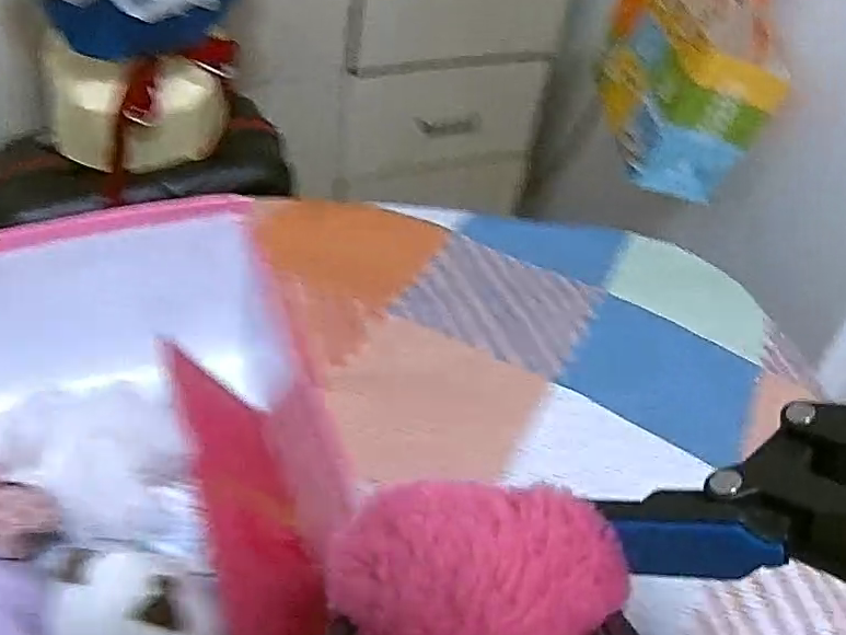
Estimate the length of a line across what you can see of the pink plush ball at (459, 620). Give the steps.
Real size ≈ 4.6 cm
Opposite edges: (344, 616), (597, 625)
Apparent size = √((597 − 344)² + (625 − 616)²) = 253 px
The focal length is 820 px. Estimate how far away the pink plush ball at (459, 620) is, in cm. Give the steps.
Distance = focal length × real size / apparent size = 820 × 4.6 / 253 = 14.9 cm
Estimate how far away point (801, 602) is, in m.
0.419
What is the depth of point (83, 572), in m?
0.279
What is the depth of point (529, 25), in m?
1.111
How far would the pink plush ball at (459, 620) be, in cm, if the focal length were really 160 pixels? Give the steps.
Distance = focal length × real size / apparent size = 160 × 4.6 / 253 = 2.9 cm
